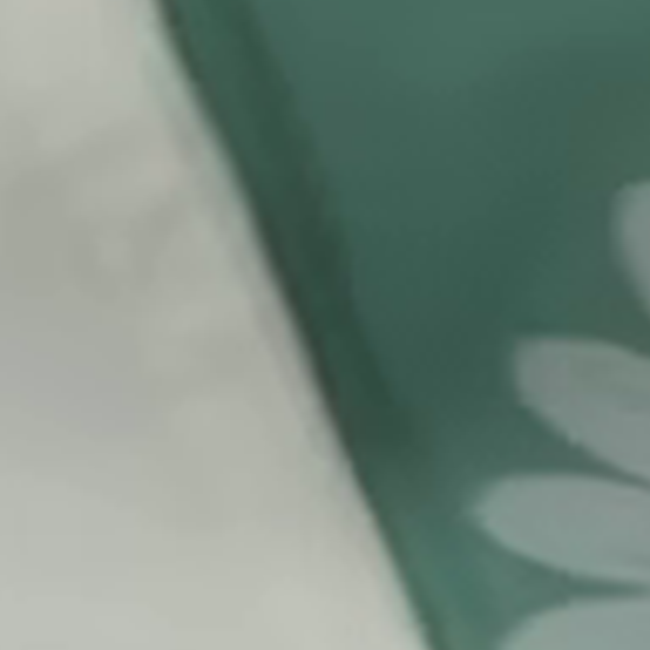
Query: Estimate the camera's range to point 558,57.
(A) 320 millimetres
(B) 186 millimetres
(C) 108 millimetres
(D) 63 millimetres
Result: (B)
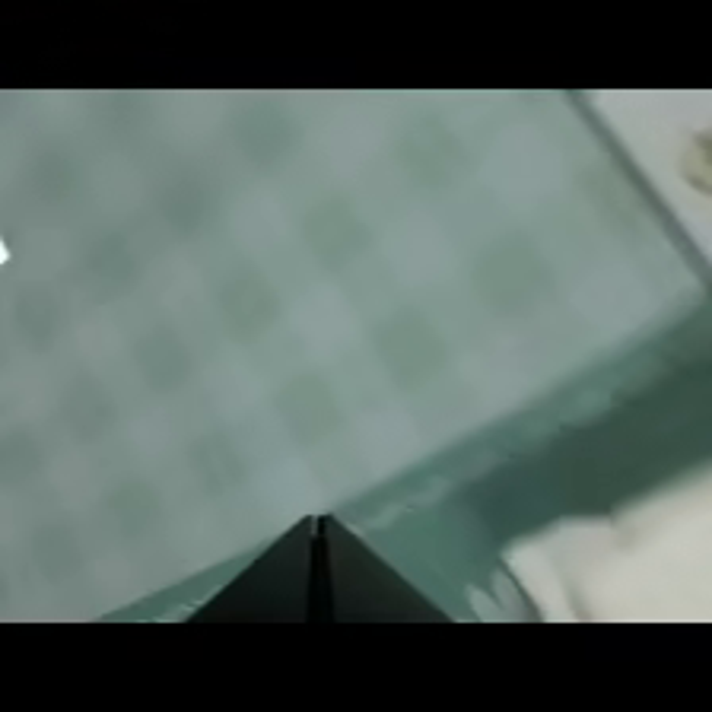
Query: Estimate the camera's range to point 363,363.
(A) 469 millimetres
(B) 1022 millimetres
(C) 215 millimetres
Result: (A)
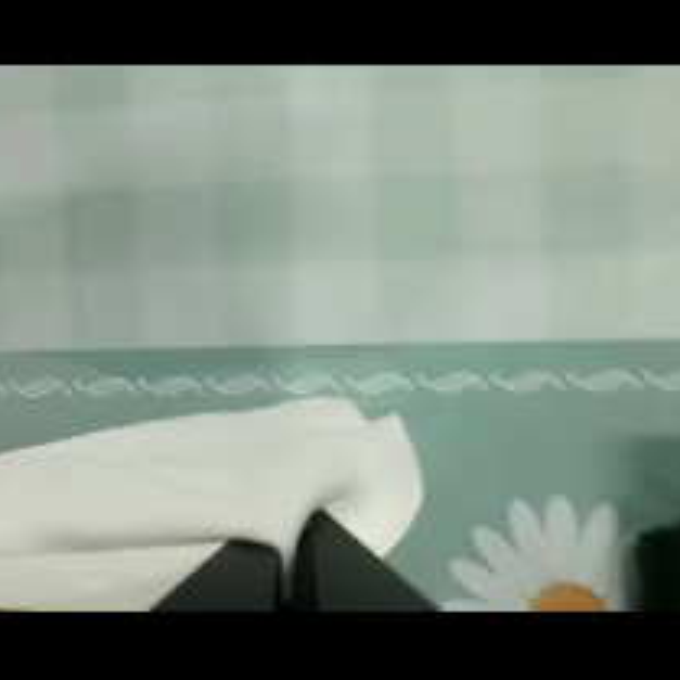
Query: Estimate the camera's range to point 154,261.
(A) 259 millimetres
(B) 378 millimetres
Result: (B)
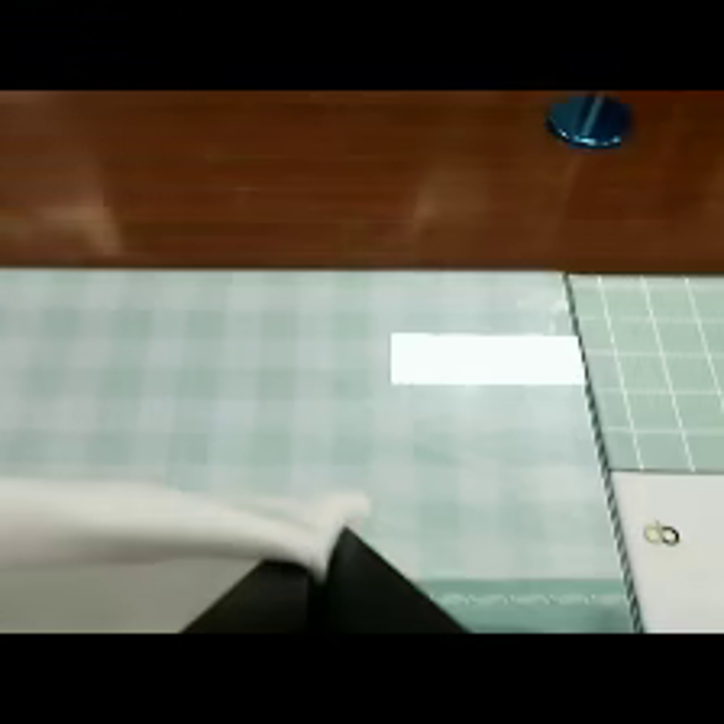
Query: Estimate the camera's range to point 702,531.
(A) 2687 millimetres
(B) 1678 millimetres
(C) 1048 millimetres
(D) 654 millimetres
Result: (D)
